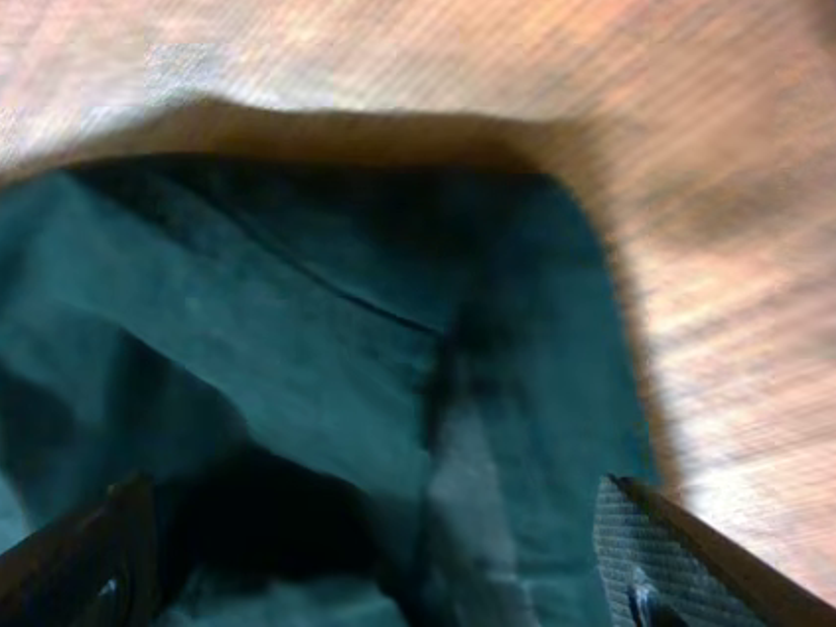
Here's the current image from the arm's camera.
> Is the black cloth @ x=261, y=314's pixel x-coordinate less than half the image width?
Yes
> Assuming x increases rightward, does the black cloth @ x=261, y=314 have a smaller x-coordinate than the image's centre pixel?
Yes
